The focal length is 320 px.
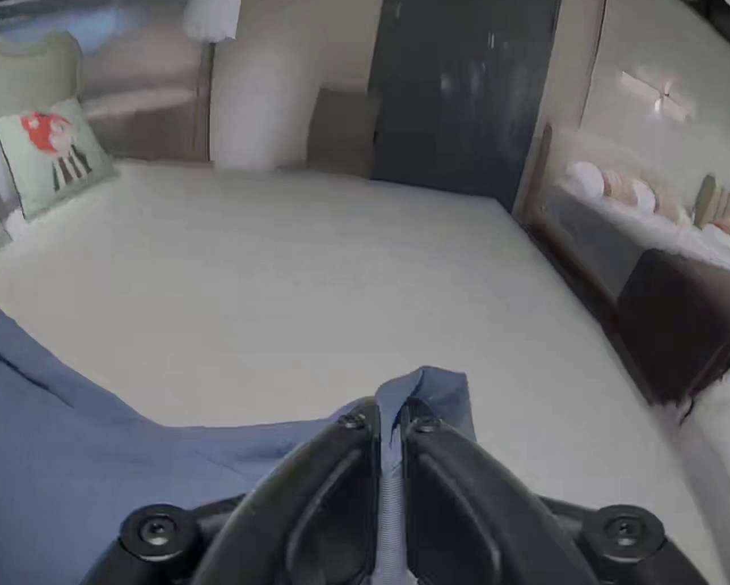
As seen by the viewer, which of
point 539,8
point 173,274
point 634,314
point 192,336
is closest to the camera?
point 192,336

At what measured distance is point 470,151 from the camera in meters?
2.43

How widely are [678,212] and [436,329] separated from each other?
3.10 meters

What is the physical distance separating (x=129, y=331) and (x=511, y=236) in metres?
0.94

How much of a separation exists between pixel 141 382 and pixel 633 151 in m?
3.51

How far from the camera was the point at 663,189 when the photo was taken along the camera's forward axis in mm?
2072

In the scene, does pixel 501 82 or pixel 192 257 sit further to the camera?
pixel 501 82

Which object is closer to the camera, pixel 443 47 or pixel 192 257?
pixel 192 257

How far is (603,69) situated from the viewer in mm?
1800

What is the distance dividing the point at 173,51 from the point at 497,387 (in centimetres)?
265.4

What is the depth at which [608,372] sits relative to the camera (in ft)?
1.40

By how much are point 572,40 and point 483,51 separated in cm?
85.2

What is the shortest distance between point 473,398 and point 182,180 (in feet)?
3.51

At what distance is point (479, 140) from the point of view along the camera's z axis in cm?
236.7

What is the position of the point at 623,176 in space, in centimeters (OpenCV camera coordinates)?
(212.7, -92.6, 195.9)

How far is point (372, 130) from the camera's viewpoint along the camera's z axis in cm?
159.6

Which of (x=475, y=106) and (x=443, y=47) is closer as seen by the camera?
(x=443, y=47)

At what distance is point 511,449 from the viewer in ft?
1.05

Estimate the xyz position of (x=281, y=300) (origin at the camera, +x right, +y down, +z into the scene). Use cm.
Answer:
(-13.3, 1.3, 50.5)

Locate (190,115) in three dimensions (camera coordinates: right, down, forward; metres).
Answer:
(-1.427, -1.345, 2.068)

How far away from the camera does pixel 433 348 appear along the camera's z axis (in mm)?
455

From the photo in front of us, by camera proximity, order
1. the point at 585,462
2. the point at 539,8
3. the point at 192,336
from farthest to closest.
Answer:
the point at 539,8 → the point at 192,336 → the point at 585,462

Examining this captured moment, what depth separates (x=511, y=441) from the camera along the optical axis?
329mm
